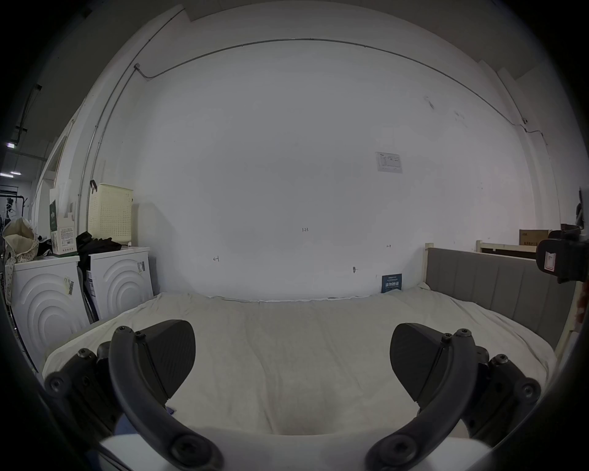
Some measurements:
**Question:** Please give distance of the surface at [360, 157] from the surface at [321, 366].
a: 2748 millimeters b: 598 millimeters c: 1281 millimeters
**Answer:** c

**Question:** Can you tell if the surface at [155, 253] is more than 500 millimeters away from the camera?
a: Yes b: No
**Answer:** a

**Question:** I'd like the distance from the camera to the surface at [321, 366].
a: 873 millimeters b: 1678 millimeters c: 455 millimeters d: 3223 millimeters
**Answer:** c

